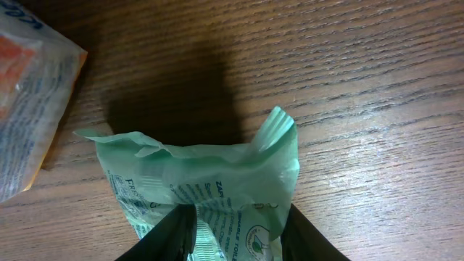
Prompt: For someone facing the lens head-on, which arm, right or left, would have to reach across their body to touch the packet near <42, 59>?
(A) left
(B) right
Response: (A) left

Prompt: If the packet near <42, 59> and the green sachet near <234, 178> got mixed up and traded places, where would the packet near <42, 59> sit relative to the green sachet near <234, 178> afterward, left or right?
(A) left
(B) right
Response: (B) right

